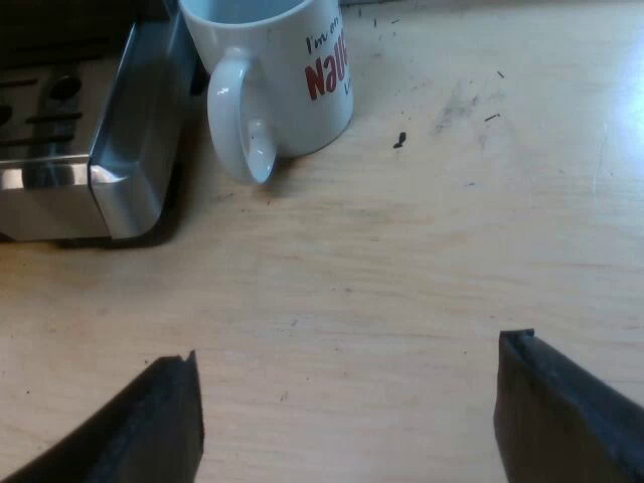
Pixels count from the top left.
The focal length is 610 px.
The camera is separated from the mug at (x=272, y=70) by 32 centimeters.
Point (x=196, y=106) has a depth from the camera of 41 centimeters.
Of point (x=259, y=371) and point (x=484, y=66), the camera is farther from point (x=484, y=66).
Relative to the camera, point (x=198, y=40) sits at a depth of 31 centimeters.
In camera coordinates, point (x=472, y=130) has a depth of 36 centimeters.
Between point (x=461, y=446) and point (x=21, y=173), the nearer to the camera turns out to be point (x=461, y=446).
